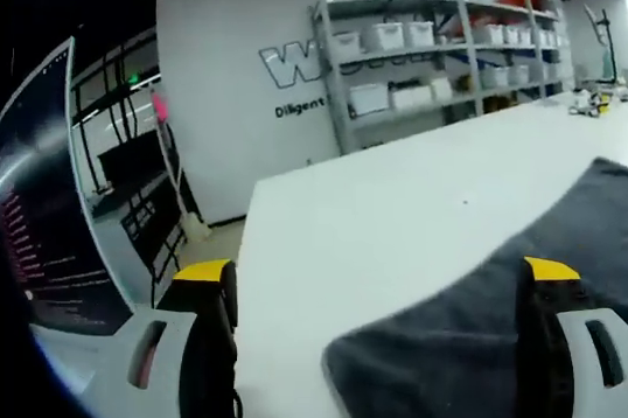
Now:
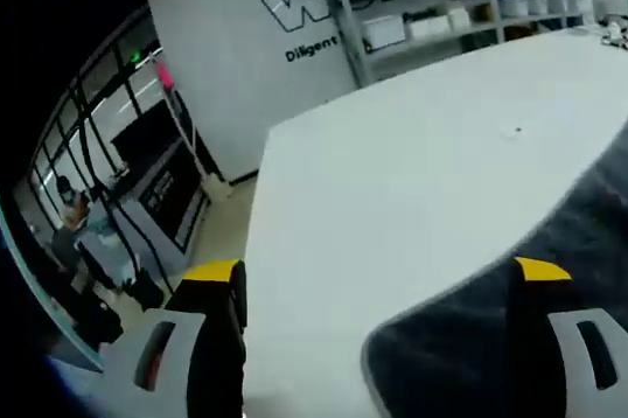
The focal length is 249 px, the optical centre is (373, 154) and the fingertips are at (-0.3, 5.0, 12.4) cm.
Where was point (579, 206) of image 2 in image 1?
[501, 262]
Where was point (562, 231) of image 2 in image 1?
[482, 281]
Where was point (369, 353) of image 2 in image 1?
[329, 360]
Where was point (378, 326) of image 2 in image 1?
[337, 337]
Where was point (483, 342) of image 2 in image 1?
[429, 357]
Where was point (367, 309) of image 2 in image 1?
[331, 328]
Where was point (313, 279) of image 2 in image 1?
[291, 305]
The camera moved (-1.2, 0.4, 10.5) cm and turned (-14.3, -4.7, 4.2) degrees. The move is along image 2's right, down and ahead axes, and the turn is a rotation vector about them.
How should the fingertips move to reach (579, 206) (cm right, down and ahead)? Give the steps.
Match in image 1: (501, 262)
Lens distortion: too large to triangulate
Depth ~ 20.3 cm
Right of the camera ~ 23.1 cm
Down from the camera ~ 5.8 cm
From the fingertips = (right, down, depth) - fingertips = (23.1, 5.8, 20.3) - (-0.3, 5.0, 12.4) = (23.4, 0.8, 7.9) cm
Between the fingers? no
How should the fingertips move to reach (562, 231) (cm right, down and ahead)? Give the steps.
Match in image 1: (482, 281)
Lens distortion: too large to triangulate
Depth ~ 19.3 cm
Right of the camera ~ 19.5 cm
Down from the camera ~ 8.0 cm
From the fingertips = (right, down, depth) - fingertips = (19.5, 8.0, 19.3) - (-0.3, 5.0, 12.4) = (19.8, 3.0, 6.9) cm
Between the fingers? no
